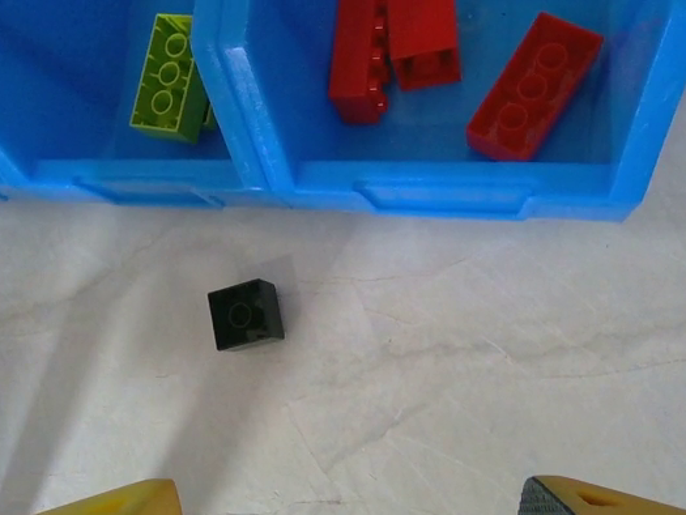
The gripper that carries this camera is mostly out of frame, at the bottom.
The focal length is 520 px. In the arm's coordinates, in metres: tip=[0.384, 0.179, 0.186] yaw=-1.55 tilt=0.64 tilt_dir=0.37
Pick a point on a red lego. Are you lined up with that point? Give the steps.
Red lego: pixel (555, 55)
Going straight down, the gripper lands at: (436, 428)
Error right in the picture ≈ 0.063 m
Error up in the picture ≈ 0.170 m
Picture right, in the arm's axes = (cos(yaw), sin(yaw)) = (cos(-1.55), sin(-1.55)) = (0.021, -1.000)
Picture up, in the arm's axes = (-sin(yaw), cos(yaw)) = (1.000, 0.021)
Move = error right × picture right + error up × picture up = 0.063 × (0.021, -1.000) + 0.170 × (1.000, 0.021) = (0.171, -0.059) m
Goal = tip + move = (0.384, 0.179) + (0.171, -0.059) = (0.555, 0.120) m
Distance to move = √(0.171² + (-0.059)²) = 0.181 m
Lined up (within 0.02 m)? 0.181 ≥ 0.02, so no
